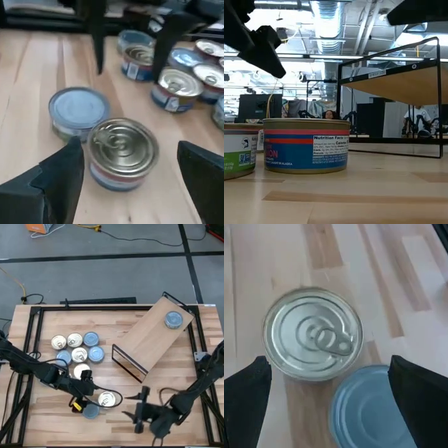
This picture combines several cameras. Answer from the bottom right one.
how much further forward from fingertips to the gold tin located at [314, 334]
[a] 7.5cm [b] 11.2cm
[a] 7.5cm
